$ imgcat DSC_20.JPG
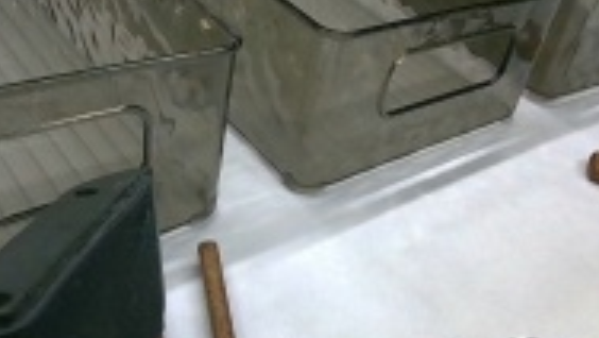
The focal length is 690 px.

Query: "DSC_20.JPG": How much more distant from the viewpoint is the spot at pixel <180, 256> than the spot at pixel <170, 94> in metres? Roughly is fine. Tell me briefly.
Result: The spot at pixel <180, 256> is 0.04 m farther back.
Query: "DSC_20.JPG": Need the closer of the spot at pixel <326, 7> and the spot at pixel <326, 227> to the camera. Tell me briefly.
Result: The spot at pixel <326, 227> is nearer.
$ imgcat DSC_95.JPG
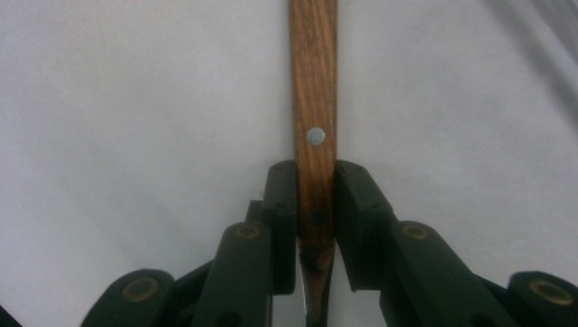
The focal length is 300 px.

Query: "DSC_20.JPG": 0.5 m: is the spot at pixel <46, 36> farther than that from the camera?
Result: no
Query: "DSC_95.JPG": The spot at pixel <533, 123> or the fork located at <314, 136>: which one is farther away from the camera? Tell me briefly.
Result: The spot at pixel <533, 123> is further away.
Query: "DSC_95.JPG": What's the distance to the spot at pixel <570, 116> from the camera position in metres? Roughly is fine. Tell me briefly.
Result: The camera is 0.11 m from the spot at pixel <570, 116>.
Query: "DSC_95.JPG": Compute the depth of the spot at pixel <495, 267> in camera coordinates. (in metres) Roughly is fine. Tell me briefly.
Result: It's about 0.11 m away.
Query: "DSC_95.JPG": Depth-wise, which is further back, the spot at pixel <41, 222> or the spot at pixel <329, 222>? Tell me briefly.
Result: That's the spot at pixel <41, 222>.
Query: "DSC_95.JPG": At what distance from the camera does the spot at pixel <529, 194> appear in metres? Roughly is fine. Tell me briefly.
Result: The camera is 0.11 m from the spot at pixel <529, 194>.
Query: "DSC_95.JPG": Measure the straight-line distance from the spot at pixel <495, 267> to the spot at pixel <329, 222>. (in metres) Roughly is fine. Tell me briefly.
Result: Close to 0.08 m.
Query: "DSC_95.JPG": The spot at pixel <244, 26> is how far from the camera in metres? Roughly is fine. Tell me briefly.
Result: I'd estimate 0.11 m.
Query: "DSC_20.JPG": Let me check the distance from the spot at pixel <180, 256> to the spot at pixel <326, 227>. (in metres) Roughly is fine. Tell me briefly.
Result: My estimate is 0.06 m.
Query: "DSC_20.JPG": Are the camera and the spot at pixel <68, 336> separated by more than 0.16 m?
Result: no
